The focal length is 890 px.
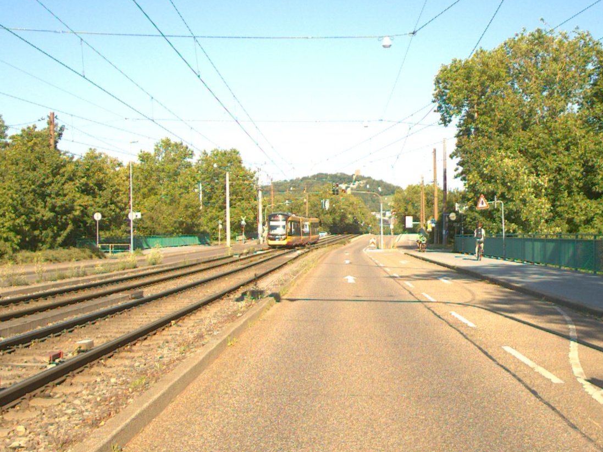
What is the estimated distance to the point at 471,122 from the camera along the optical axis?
7380 centimetres

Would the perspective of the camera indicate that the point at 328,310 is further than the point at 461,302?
No

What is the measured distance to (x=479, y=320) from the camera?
1629 cm

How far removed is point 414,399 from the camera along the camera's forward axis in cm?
837

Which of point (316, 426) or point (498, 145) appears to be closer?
point (316, 426)

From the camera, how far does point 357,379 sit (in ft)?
31.2

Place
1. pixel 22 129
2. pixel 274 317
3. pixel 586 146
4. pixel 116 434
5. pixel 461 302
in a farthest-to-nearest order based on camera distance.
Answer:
1. pixel 22 129
2. pixel 586 146
3. pixel 461 302
4. pixel 274 317
5. pixel 116 434

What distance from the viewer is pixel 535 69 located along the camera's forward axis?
73.8m

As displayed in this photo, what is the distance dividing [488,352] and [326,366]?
261 centimetres

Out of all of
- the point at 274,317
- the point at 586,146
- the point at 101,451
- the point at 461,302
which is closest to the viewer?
the point at 101,451

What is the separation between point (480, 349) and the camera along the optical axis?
12.1 meters

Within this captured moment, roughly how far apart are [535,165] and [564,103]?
26.1ft

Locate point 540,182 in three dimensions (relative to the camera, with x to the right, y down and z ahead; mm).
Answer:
(16656, -2888, 60848)

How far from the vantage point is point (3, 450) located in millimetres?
6550

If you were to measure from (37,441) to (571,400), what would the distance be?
15.7 feet

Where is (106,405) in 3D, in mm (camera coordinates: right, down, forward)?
(-1705, 1509, 7956)

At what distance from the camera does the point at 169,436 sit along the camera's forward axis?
682 centimetres

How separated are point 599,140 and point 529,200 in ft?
42.9

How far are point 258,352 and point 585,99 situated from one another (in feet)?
207

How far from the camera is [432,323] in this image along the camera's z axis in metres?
15.7

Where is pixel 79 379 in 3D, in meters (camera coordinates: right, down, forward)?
(-2.38, 1.57, 9.76)

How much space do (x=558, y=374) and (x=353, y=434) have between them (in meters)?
3.75

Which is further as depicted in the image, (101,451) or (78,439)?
(78,439)
